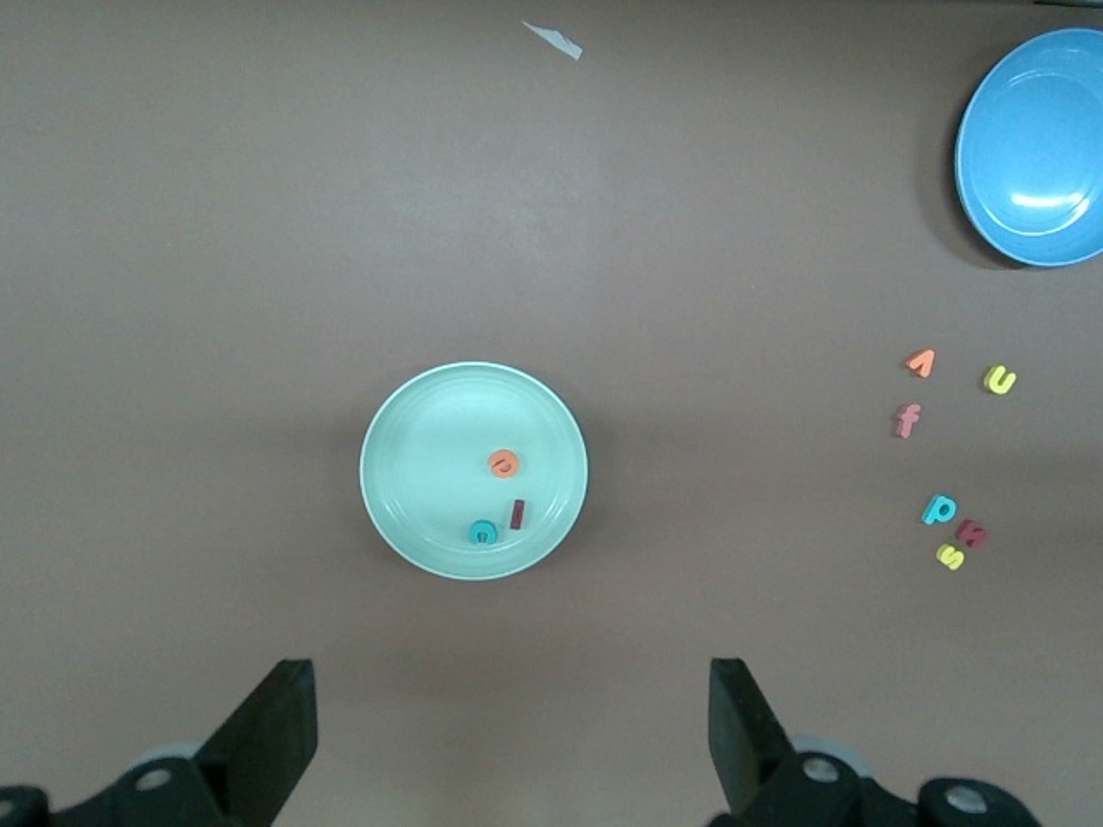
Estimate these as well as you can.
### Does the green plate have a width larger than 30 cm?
No.

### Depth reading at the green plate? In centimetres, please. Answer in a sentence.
I'd estimate 60.5 cm.

